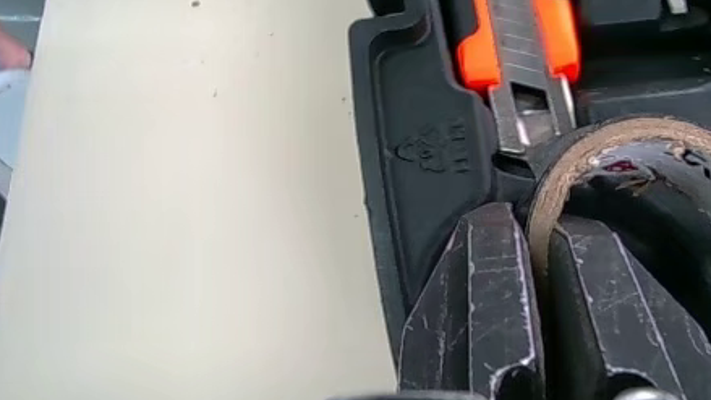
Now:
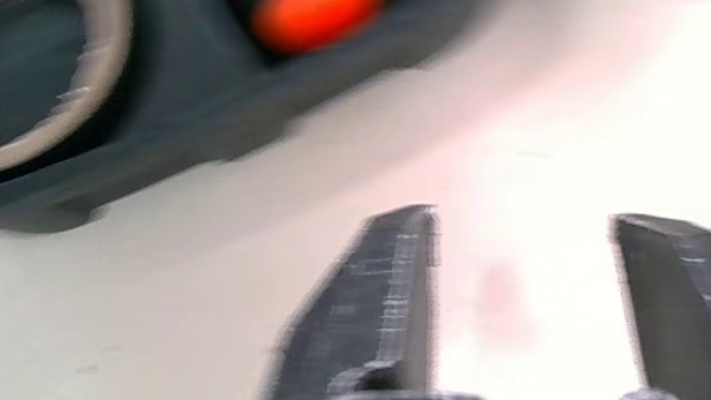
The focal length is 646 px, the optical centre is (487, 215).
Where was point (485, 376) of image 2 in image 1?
out of view
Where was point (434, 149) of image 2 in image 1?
out of view
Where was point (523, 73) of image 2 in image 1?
out of view
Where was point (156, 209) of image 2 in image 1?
out of view
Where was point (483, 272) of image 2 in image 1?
out of view
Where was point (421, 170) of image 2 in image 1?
out of view
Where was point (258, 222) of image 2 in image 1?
out of view
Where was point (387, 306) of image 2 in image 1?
moved
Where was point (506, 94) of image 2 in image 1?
out of view
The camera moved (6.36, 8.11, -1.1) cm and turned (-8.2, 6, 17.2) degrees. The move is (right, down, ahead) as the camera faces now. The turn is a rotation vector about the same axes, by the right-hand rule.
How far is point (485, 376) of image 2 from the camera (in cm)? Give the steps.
Same point in image 1: out of view, so can't triangulate
Depth ~ 13.2 cm
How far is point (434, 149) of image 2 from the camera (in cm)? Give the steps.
Same point in image 1: out of view, so can't triangulate
Depth ~ 14.6 cm
